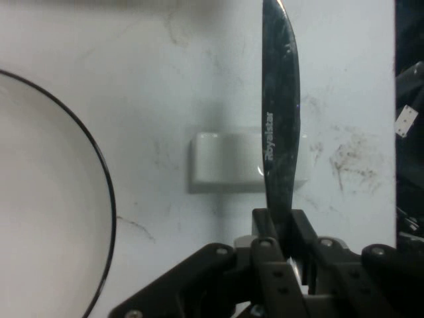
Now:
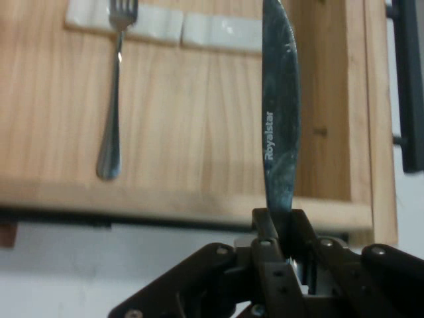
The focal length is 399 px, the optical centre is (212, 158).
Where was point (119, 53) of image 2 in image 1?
out of view
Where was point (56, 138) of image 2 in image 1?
out of view
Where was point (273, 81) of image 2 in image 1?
moved
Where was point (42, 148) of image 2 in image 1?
out of view
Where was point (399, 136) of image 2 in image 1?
out of view
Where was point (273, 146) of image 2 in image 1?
moved
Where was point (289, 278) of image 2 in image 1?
on the gripper
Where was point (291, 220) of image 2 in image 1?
on the gripper
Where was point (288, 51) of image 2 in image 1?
moved
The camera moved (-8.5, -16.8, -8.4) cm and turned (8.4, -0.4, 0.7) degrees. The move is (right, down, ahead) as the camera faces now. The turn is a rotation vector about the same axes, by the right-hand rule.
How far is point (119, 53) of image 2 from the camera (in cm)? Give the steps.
In image 1: out of view, so can't triangulate
Depth by eye ≈ 40.2 cm
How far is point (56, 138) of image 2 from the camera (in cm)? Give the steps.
In image 1: out of view, so can't triangulate
Depth by eye ≈ 37.9 cm
